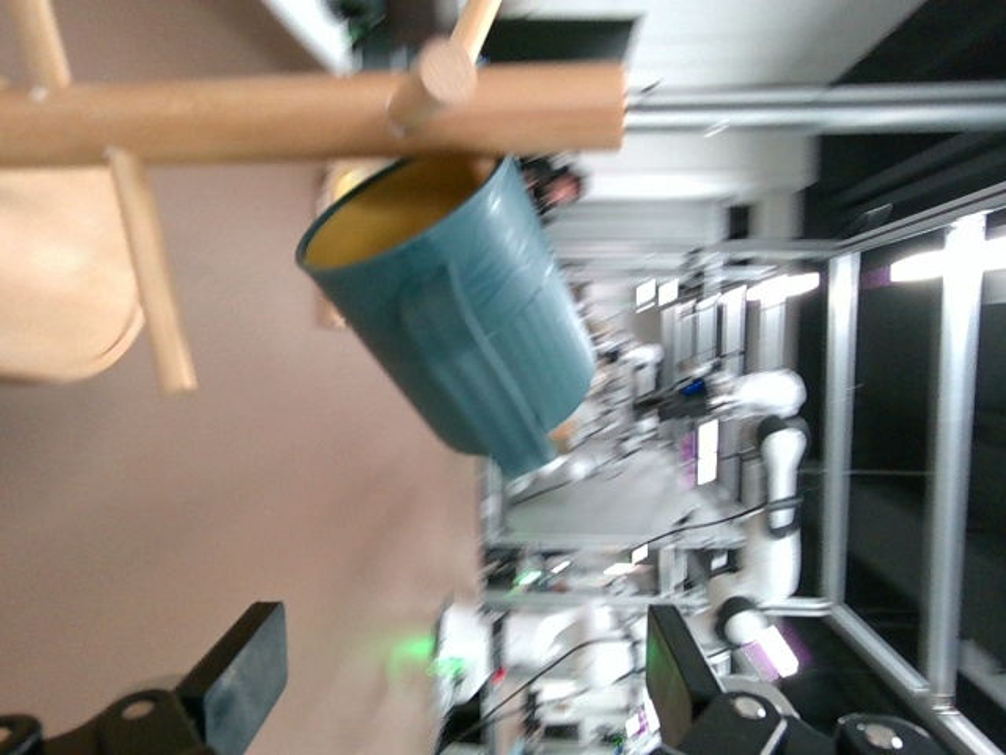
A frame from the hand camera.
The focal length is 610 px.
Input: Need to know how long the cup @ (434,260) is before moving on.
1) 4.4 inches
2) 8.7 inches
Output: 1)
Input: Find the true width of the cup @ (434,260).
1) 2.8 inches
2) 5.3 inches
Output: 1)
